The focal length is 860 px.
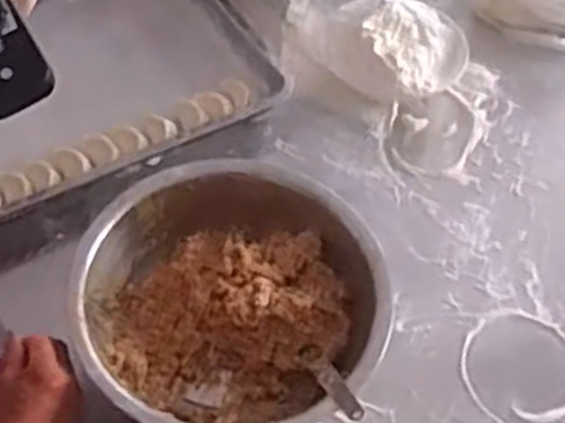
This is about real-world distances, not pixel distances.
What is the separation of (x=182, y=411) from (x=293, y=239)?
0.194 m

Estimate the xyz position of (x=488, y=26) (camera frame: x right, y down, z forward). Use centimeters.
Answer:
(27.2, -24.5, 114.0)

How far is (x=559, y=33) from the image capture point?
1103 millimetres

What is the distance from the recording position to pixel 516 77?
3.533 feet

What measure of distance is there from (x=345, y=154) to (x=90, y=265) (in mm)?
335

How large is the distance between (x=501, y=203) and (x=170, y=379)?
0.408 m

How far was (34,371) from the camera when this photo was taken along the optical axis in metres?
0.708

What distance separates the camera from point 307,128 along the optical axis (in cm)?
100.7

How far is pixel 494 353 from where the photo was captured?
848mm

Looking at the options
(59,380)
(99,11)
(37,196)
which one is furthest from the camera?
(99,11)

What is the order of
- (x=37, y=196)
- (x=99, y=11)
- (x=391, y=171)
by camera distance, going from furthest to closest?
(x=99, y=11) > (x=391, y=171) > (x=37, y=196)

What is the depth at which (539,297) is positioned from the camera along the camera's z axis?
89.0cm

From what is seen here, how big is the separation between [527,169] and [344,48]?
25.0cm

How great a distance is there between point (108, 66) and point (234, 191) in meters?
0.288

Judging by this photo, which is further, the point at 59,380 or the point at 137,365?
the point at 137,365

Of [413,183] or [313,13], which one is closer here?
[413,183]

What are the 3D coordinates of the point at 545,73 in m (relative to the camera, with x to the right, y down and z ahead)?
(0.327, -0.174, 1.082)

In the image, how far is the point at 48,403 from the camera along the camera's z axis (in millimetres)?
708

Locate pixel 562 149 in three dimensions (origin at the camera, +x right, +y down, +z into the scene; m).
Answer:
(0.320, -0.072, 1.006)

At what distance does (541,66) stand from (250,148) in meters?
0.393

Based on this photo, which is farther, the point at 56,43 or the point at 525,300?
the point at 56,43

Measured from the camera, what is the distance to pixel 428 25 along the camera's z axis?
1.028 m

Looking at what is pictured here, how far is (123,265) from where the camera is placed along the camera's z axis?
0.831 m
